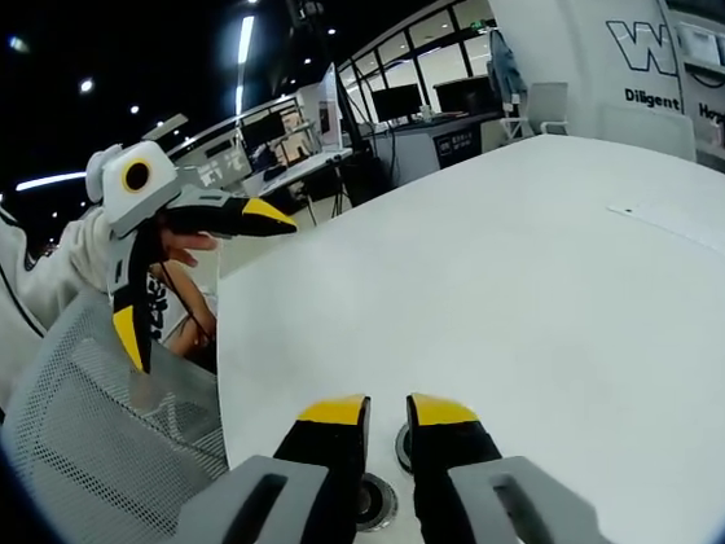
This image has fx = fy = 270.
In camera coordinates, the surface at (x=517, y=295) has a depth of 23.4 cm.
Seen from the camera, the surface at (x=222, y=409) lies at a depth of 23.0 cm.
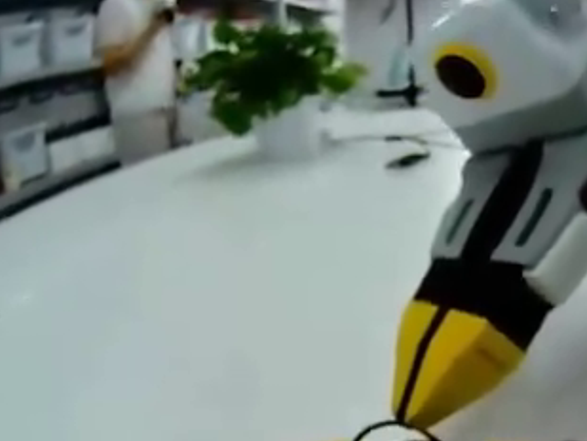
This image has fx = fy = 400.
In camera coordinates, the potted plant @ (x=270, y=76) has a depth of 74.7 cm.
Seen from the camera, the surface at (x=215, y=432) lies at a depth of 17.9 cm.
